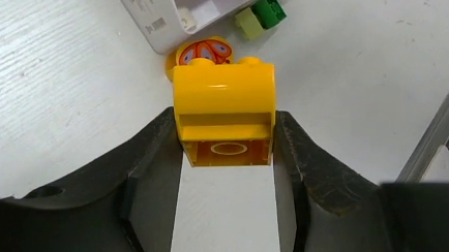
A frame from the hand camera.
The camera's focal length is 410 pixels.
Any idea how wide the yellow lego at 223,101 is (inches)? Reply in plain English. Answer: The width of the yellow lego at 223,101 is 1.2 inches.
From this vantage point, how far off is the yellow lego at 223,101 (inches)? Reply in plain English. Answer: The z-distance from the camera to the yellow lego at 223,101 is 5.0 inches.
